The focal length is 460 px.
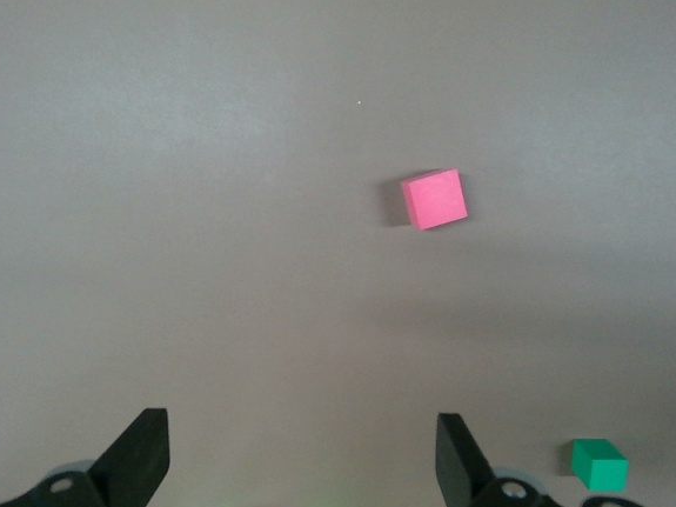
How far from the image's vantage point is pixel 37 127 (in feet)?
1.929

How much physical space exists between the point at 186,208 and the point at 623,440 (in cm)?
71.9

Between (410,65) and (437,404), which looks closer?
(410,65)

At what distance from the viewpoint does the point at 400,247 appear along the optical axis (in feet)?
2.032

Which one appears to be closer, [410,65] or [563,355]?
[410,65]

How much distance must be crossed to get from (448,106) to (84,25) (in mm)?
468

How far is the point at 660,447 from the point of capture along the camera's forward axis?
26.63 inches

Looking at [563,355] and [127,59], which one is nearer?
[127,59]

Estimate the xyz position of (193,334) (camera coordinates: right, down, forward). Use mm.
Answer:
(-205, 115, 640)

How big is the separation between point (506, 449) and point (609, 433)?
0.508 feet

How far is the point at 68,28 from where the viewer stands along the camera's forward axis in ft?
1.861

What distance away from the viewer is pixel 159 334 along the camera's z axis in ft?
2.100

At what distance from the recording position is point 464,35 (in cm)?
57.2

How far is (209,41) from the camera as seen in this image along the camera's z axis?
57.1 centimetres

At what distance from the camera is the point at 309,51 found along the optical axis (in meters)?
0.574

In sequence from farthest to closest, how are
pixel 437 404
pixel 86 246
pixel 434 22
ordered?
pixel 437 404
pixel 86 246
pixel 434 22

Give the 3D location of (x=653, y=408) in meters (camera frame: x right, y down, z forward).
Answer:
(0.464, 0.229, 0.665)

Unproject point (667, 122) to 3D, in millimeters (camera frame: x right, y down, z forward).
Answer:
(423, -167, 591)

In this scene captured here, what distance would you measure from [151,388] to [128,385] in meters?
0.033

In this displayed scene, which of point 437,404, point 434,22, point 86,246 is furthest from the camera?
point 437,404

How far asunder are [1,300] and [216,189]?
34.9cm

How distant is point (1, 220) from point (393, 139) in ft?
1.768

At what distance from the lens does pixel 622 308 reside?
0.637 meters
